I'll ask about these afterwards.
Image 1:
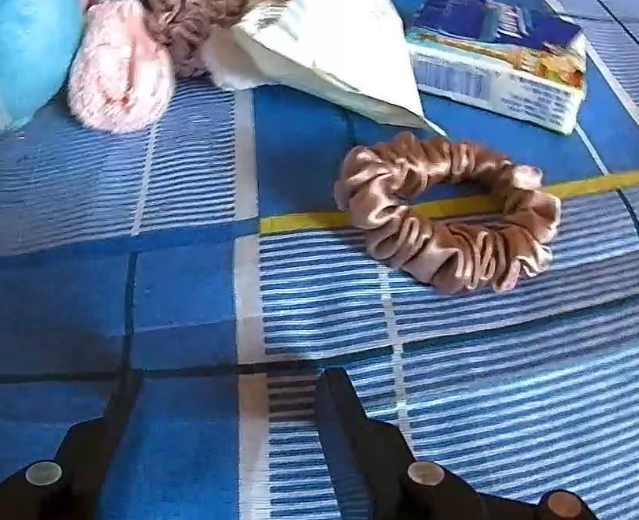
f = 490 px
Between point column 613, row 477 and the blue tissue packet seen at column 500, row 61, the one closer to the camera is point column 613, row 477.
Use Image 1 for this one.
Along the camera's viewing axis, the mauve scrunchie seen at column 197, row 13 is 16.9 cm out.
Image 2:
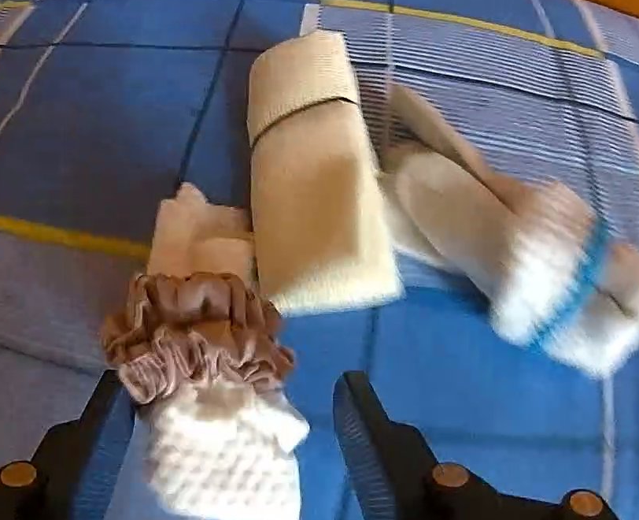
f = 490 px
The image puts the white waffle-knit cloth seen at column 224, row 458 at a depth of 10.4 cm.
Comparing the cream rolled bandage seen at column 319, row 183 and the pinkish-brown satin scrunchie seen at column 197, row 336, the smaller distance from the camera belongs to the pinkish-brown satin scrunchie.
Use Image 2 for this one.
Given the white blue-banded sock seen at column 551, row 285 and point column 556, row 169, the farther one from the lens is point column 556, row 169.
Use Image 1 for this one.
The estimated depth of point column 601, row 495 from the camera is 10.2 cm.
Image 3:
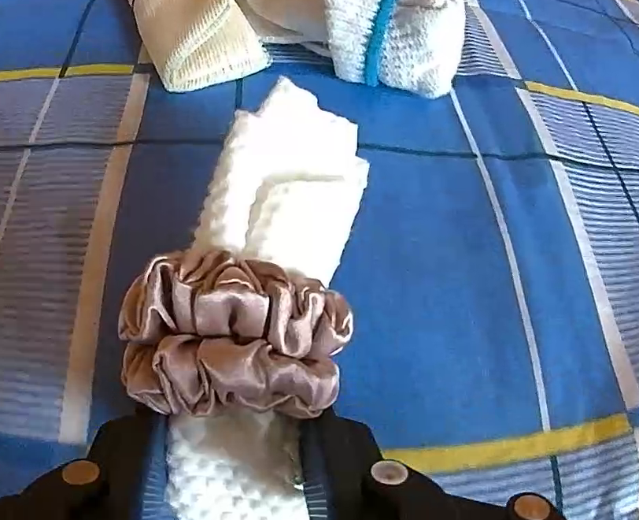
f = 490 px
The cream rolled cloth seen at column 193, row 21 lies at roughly 16.5 cm from the camera.
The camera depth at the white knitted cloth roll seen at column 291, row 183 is 11.1 cm.
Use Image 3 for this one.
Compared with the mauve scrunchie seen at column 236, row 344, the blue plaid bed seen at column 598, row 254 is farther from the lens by 7.2 cm.
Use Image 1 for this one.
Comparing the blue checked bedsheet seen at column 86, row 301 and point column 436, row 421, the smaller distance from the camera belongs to point column 436, row 421.
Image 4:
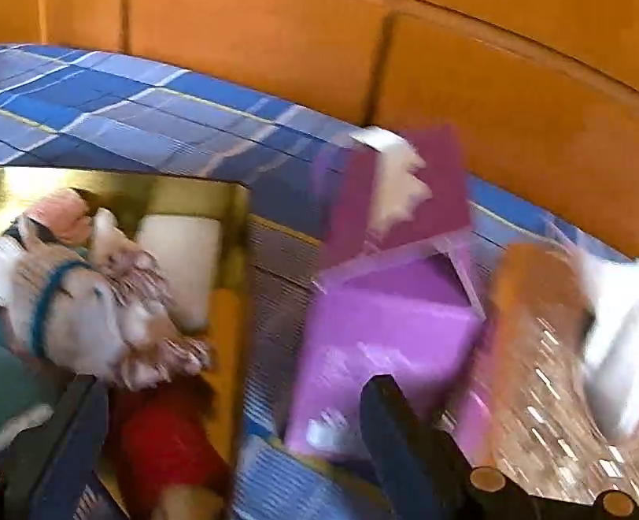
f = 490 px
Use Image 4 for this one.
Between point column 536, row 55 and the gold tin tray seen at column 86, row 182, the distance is 43.2 cm.
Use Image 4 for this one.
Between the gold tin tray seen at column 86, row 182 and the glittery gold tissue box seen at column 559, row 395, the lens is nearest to the glittery gold tissue box.
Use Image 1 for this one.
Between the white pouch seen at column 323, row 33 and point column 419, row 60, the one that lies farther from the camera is point column 419, row 60.
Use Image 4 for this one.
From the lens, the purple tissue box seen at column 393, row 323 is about 16.6 cm away.
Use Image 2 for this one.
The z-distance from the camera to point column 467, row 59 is 21.5 cm.
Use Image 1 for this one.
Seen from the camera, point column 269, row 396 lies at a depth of 12.4 cm.
